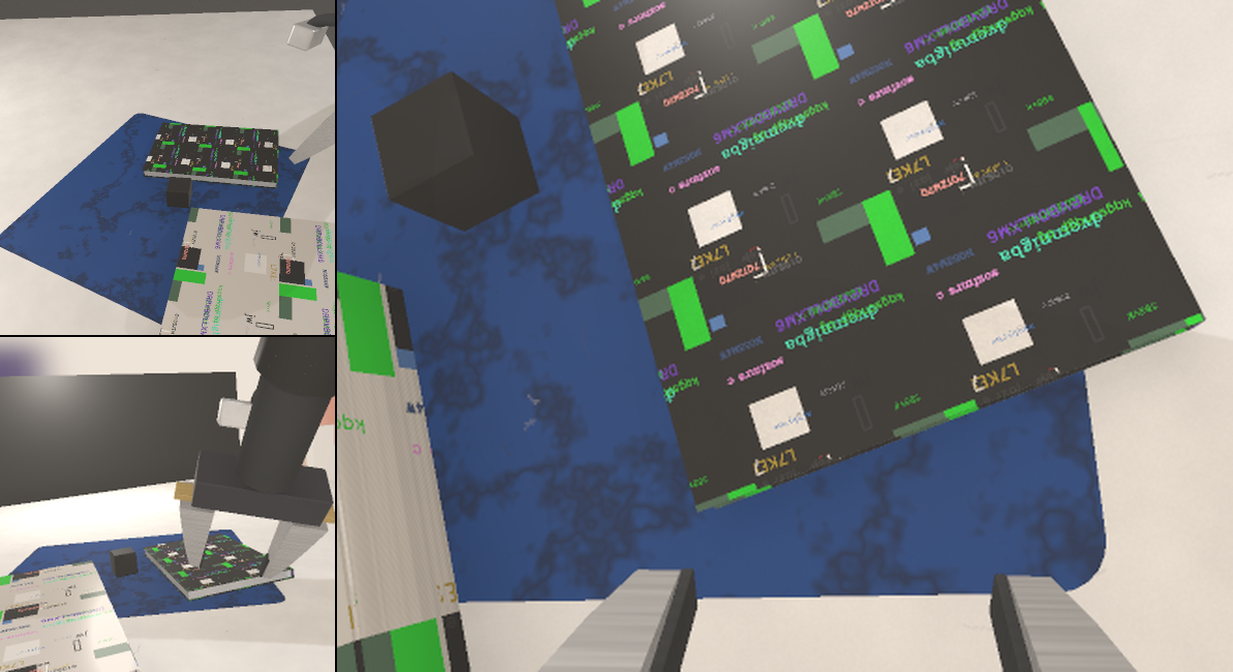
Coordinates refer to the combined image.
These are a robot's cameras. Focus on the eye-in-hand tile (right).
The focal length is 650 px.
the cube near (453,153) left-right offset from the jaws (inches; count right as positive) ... -4.1
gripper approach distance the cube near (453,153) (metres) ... 0.086
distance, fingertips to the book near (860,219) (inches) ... 3.4
